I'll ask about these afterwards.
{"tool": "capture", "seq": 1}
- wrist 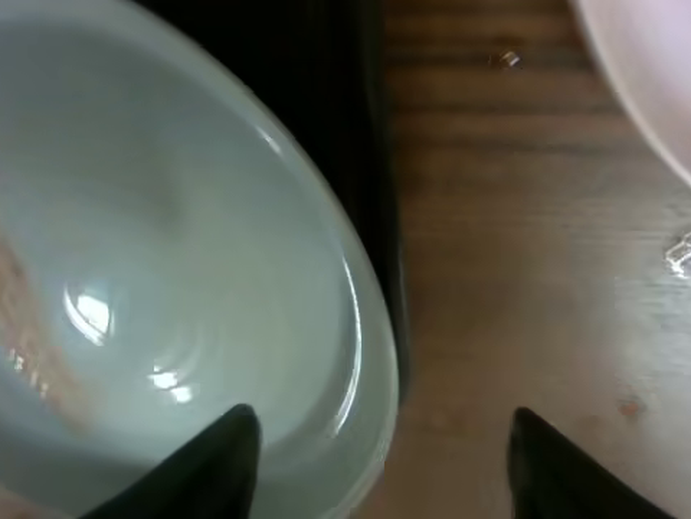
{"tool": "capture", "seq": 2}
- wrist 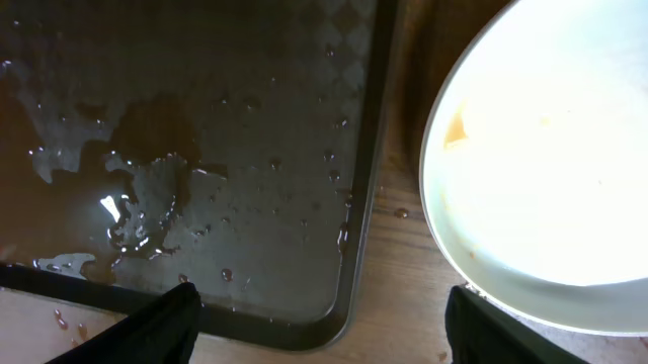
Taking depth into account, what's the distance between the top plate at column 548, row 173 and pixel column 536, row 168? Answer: around 0.7 cm
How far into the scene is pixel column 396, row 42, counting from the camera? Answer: around 16.8 cm
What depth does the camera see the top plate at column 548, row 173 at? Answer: around 17.2 cm
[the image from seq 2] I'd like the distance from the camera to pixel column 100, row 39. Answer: around 19.6 cm
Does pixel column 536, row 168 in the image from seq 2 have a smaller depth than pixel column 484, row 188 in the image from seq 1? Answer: no
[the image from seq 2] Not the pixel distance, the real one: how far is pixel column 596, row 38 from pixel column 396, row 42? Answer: around 8.8 cm
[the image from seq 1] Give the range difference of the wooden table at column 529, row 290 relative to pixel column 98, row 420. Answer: around -5.1 cm
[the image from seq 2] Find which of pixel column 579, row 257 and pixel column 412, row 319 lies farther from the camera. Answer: pixel column 412, row 319
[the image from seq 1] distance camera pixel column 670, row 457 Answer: around 14.9 cm
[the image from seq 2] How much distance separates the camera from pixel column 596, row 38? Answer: around 14.5 cm
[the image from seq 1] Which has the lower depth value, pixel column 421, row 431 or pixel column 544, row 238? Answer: pixel column 544, row 238
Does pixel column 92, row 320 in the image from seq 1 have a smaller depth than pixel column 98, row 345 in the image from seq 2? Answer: no
